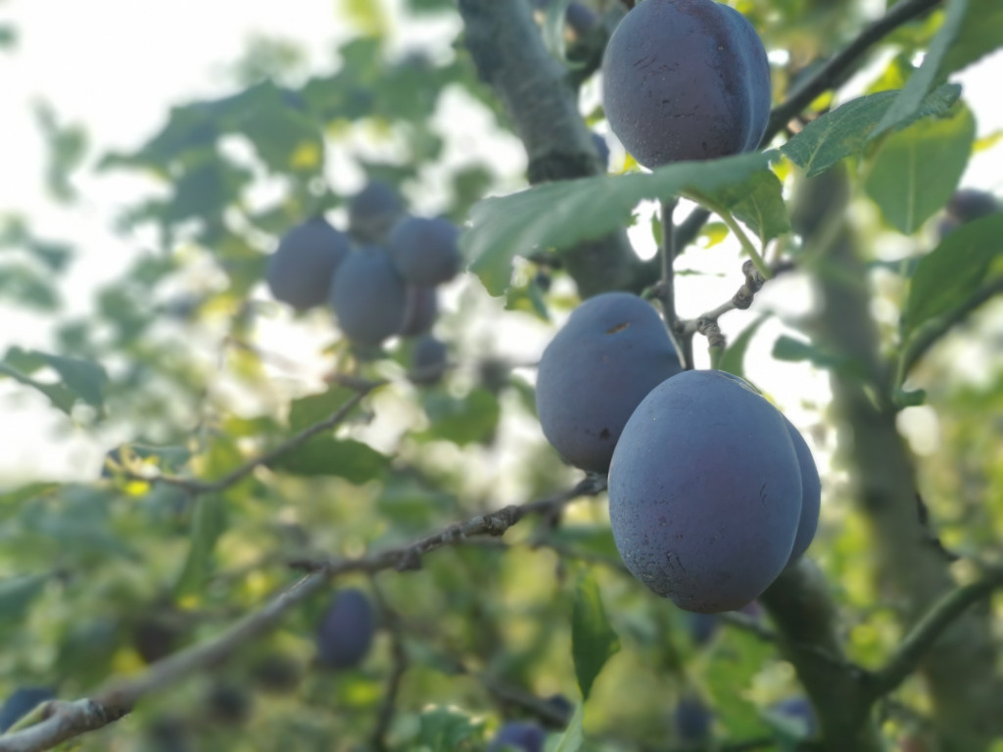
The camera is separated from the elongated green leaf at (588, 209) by 0.23 m.
